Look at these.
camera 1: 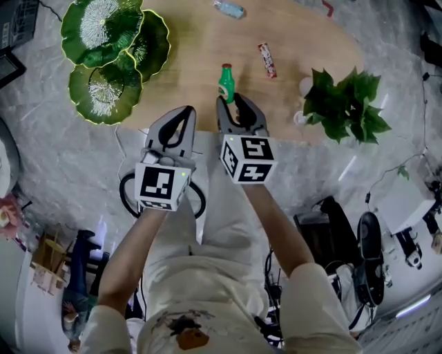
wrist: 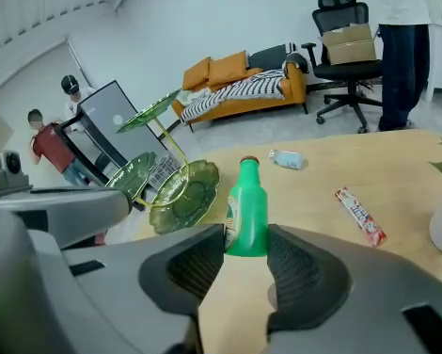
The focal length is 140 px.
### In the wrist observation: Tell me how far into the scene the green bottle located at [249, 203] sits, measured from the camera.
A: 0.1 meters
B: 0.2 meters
A

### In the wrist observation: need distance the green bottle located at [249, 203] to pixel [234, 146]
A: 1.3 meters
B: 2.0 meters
A

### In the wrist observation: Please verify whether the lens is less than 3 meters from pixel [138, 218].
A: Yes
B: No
A

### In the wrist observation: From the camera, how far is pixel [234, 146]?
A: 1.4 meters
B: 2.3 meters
A

